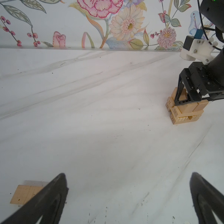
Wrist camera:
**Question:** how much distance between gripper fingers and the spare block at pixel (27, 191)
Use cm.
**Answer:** 21.8cm

